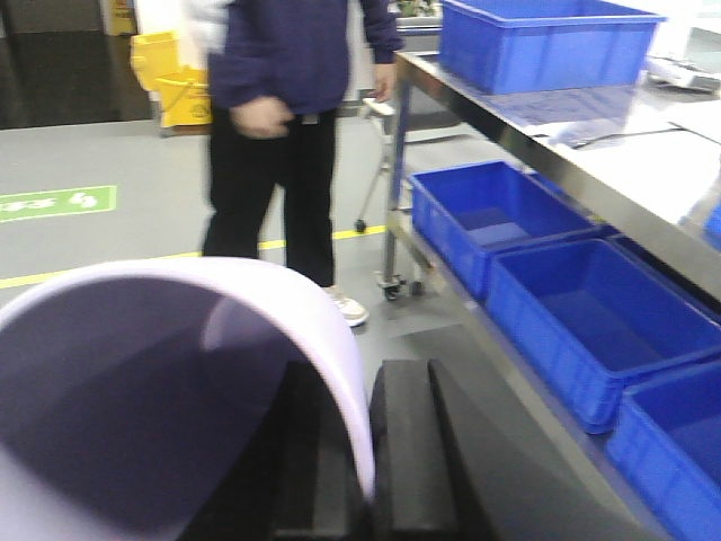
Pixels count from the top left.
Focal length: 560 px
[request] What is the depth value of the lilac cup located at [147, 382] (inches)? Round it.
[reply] 6 inches
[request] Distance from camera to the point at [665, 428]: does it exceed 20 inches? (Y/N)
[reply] Y
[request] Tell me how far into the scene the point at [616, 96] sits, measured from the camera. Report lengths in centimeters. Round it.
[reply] 134 centimeters
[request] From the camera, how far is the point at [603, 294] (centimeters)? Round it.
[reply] 142 centimeters
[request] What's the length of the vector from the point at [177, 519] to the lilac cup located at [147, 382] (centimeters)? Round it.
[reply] 4 centimeters
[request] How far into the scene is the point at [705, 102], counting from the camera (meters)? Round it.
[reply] 1.33 meters
